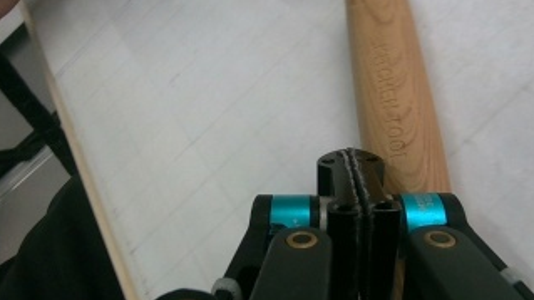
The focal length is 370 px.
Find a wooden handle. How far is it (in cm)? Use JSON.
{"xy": [399, 128], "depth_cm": 11.2}
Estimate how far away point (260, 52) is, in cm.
16.0
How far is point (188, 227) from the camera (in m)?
0.141
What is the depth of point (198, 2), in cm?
19.1
